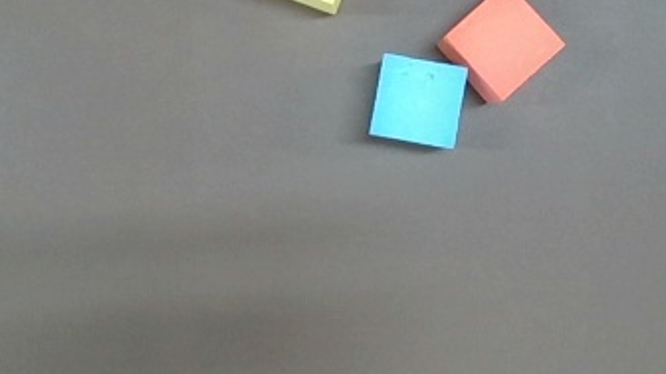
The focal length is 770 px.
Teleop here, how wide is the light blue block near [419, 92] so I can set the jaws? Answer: roughly 0.06 m
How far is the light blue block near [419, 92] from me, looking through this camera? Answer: roughly 0.54 m
